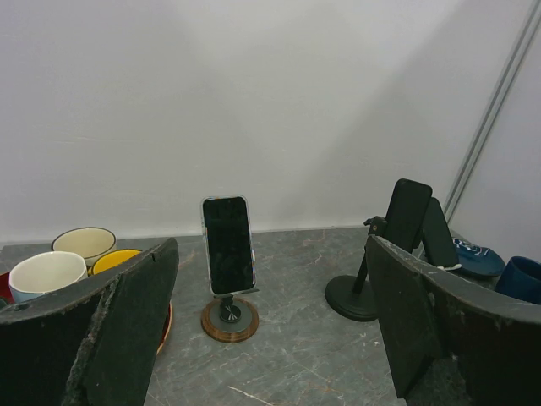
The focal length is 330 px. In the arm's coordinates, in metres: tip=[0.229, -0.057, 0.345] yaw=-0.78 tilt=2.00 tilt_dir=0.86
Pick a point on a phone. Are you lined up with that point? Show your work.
Phone: pixel (228, 245)
Spot straight below the gripper: below the picture
Gap right in the picture ≈ -0.039 m
Gap up in the picture ≈ 0.302 m
Picture right, in the arm's axes = (cos(yaw), sin(yaw)) = (cos(-0.78), sin(-0.78)) = (0.711, -0.703)
Picture up, in the arm's axes = (-sin(yaw), cos(yaw)) = (0.703, 0.711)
Move = gap right · picture right + gap up · picture up = -0.039 · (0.711, -0.703) + 0.302 · (0.703, 0.711) = (0.185, 0.242) m
Target = tip + move = (0.229, -0.057) + (0.185, 0.242) = (0.414, 0.185) m
Length of the move = √(0.185² + 0.242²) = 0.305 m
Lined up (within 0.02 m)? 0.305 ≥ 0.02, so no
